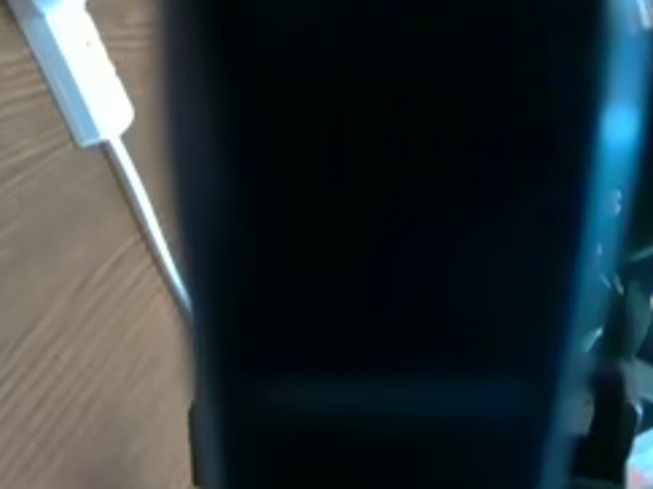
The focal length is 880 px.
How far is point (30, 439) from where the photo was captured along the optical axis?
21.35 inches

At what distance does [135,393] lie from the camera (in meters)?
0.65

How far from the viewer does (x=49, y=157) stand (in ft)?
2.06

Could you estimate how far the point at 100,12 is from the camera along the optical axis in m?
0.74

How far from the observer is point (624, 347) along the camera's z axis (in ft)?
0.92

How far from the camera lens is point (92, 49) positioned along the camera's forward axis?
2.185 feet

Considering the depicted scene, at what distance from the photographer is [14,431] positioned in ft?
1.75

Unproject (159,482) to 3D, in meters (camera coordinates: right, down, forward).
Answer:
(-0.118, 0.168, 0.651)

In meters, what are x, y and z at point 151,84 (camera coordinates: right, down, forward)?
(-0.157, -0.145, 0.786)

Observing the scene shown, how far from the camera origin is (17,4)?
24.51 inches

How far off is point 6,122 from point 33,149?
0.03 meters

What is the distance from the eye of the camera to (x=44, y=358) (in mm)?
572

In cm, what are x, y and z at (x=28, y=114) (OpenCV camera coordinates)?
(-20.9, -9.2, 61.7)
